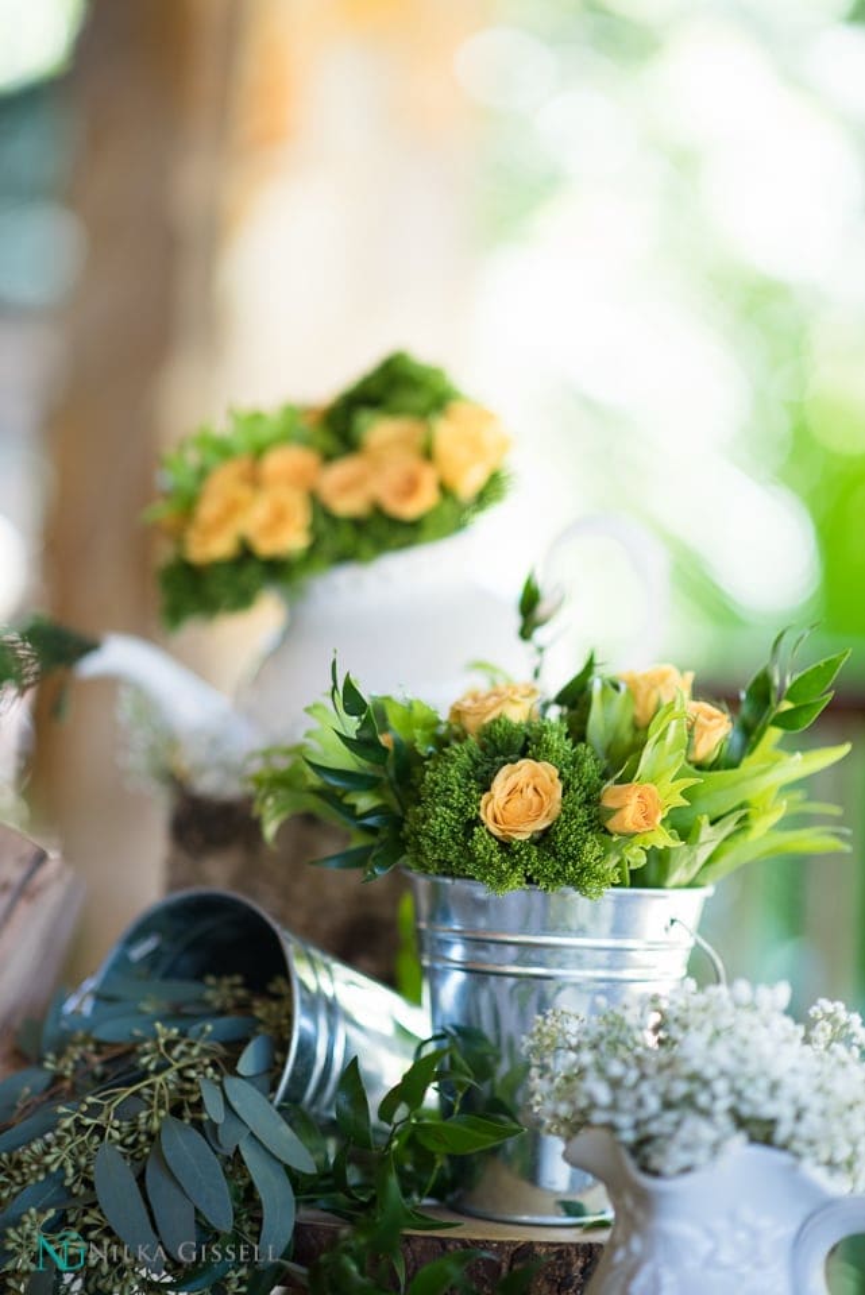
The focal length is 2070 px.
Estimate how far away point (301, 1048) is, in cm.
92.3
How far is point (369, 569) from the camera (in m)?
1.148
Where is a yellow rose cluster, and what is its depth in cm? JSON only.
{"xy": [343, 483], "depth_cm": 112.7}
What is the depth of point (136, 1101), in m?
0.891
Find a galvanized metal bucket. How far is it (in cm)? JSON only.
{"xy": [309, 973], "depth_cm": 94.6}
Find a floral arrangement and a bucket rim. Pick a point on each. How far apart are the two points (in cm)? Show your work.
Floral arrangement: at (567, 780), depth: about 85.5 cm
Bucket rim: at (562, 889), depth: about 87.6 cm
Difference across the image: about 4.8 cm
Depth difference = 87.6 - 85.5 = 2.1 cm
Total distance = sqrt(difference across the image^2 + depth difference^2) = sqrt(4.8^2 + 2.1^2) = 5.2 cm
